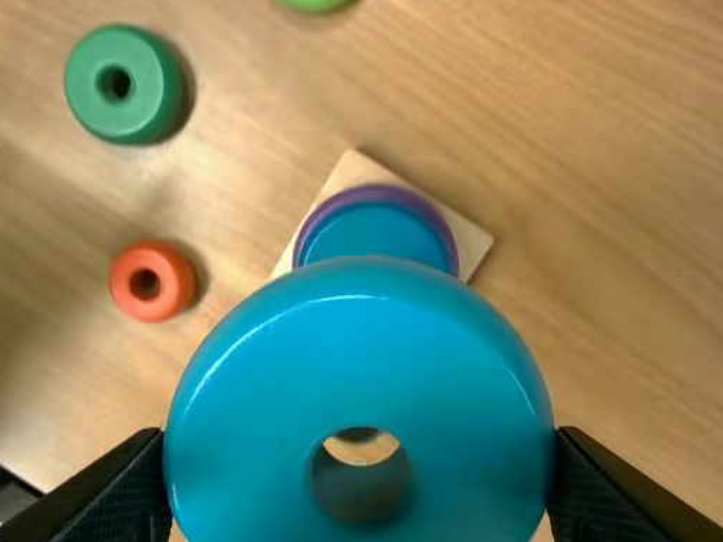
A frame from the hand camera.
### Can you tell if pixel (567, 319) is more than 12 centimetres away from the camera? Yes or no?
yes

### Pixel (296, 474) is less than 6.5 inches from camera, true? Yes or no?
yes

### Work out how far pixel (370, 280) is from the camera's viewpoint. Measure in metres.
0.081 metres

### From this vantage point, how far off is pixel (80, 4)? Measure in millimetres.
276 millimetres

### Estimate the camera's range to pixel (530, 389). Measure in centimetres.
8.3 centimetres

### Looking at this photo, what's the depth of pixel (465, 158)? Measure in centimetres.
27.9 centimetres

